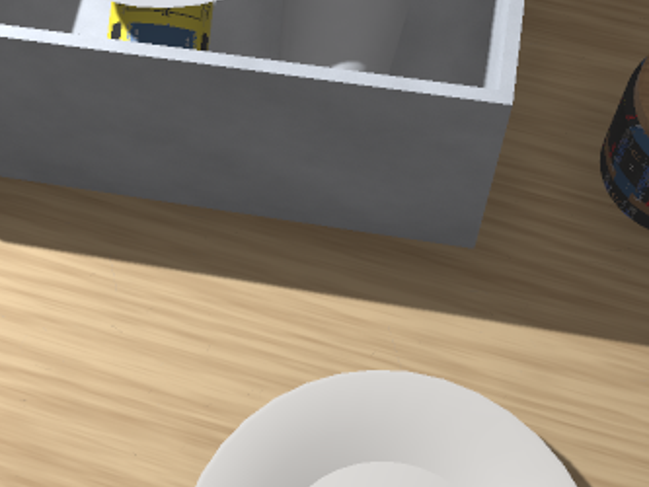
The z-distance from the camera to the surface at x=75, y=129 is 703 millimeters.
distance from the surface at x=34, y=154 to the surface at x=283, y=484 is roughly 233 millimeters
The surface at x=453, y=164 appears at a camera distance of 670 millimeters.
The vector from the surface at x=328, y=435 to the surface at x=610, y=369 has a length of 159 millimeters.
